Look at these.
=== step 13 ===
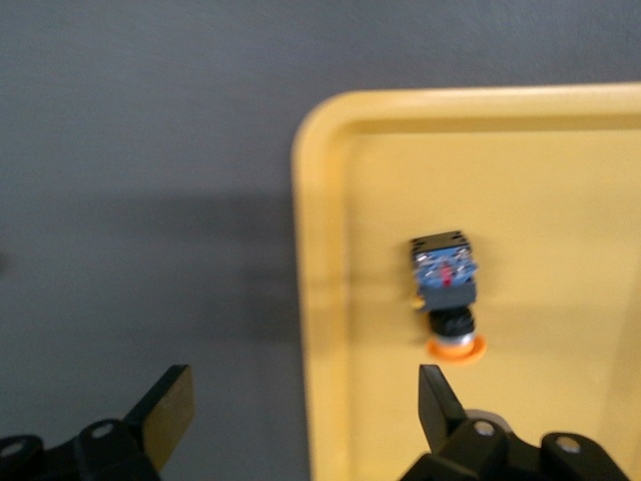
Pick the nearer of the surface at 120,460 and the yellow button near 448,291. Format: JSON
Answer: {"result": "surface at 120,460"}
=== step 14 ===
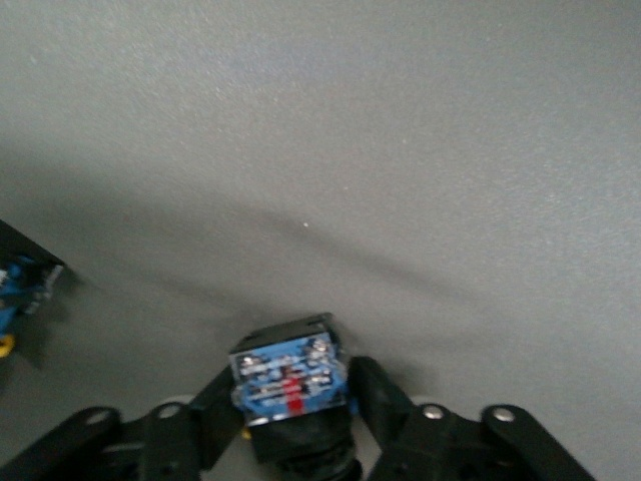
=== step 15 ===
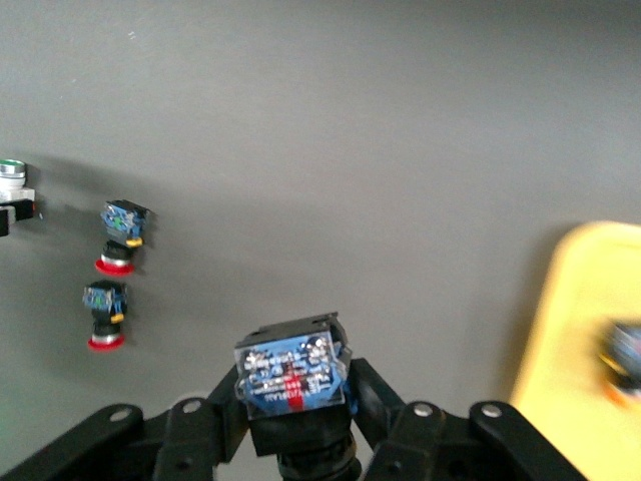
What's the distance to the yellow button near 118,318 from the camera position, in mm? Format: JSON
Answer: {"result_mm": 445}
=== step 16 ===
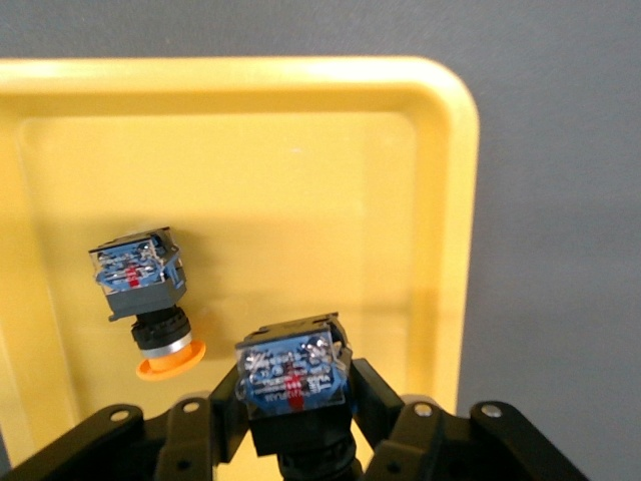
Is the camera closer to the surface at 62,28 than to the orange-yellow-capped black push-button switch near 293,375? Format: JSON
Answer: {"result": false}
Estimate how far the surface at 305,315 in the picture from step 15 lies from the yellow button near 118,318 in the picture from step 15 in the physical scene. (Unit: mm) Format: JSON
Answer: {"result_mm": 218}
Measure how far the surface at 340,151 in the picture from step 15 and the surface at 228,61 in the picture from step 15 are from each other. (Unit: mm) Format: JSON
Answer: {"result_mm": 139}
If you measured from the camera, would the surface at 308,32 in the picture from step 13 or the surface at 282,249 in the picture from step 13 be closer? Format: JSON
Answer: {"result": "surface at 308,32 in the picture from step 13"}
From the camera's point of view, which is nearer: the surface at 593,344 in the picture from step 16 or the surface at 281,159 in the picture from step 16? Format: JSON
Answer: {"result": "surface at 281,159 in the picture from step 16"}
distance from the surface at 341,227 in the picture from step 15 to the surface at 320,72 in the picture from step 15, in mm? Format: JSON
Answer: {"result_mm": 149}
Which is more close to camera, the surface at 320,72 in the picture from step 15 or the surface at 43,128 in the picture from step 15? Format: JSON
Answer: {"result": "surface at 320,72 in the picture from step 15"}
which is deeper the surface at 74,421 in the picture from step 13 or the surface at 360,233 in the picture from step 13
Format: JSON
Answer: {"result": "surface at 74,421 in the picture from step 13"}
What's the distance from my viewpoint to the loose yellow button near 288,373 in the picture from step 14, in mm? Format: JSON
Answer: {"result_mm": 123}
